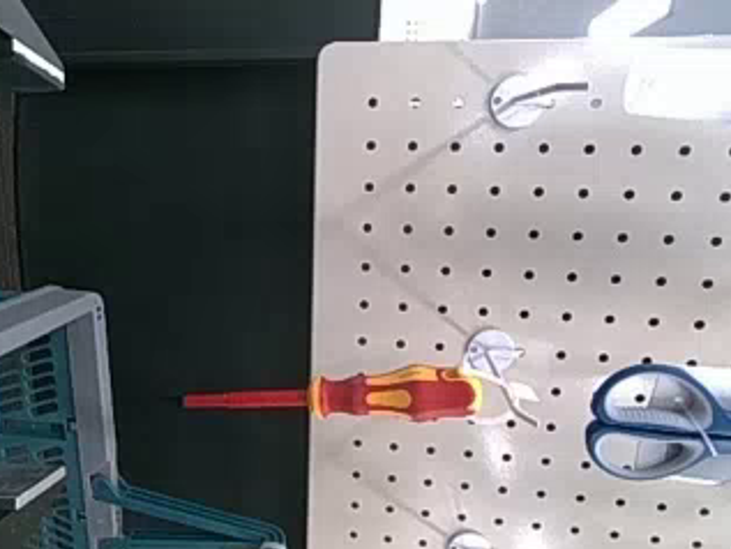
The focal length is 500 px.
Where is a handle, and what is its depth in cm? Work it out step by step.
Location: (423, 393)
Edge pixels: (310, 393), (480, 393)
Span in pixels = 480 − 310 = 170 px
Physical span ≈ 9.7 cm
Distance from the camera = focal length × physical span ÷ span in pixels = 500 × 9.7 ÷ 170 = 28.5 cm
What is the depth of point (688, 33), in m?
0.32
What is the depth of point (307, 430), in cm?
42.6
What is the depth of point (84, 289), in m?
0.43
